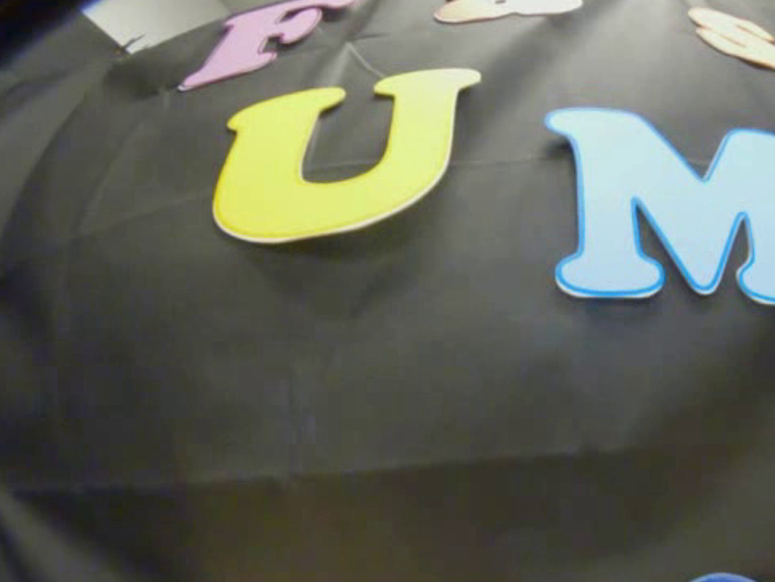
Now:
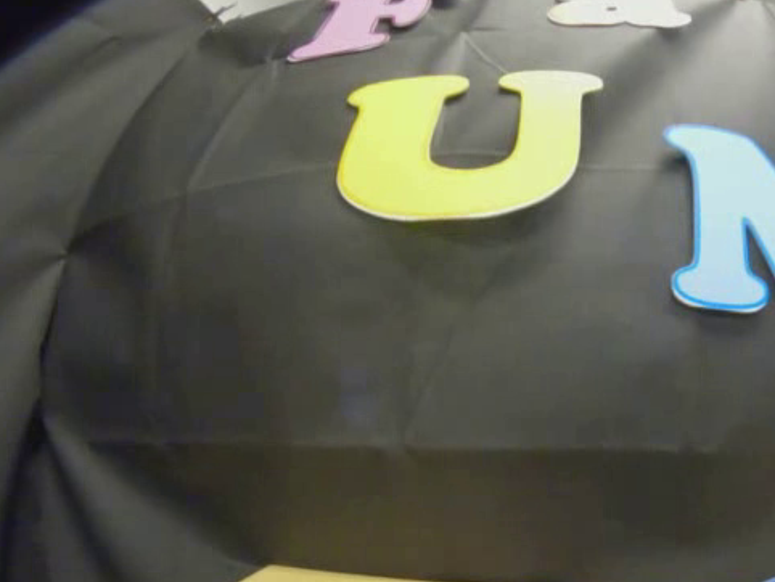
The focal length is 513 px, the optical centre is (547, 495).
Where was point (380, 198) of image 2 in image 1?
[252, 221]
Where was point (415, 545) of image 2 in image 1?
[323, 572]
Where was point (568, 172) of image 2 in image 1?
[439, 172]
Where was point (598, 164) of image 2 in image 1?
[479, 160]
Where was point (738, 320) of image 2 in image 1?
[634, 307]
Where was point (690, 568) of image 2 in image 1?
[612, 572]
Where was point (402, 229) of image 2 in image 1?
[276, 250]
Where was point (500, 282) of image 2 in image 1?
[376, 293]
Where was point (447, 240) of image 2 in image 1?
[323, 257]
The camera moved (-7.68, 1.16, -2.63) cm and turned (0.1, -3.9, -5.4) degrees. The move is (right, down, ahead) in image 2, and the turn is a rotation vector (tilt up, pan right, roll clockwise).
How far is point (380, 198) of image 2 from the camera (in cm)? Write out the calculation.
In image 1: (252, 221)
Lens distortion: too large to triangulate
Estimated depth ≈ 50.9 cm
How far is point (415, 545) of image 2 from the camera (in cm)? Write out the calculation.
In image 1: (323, 572)
Lens distortion: too large to triangulate
Estimated depth ≈ 61.3 cm
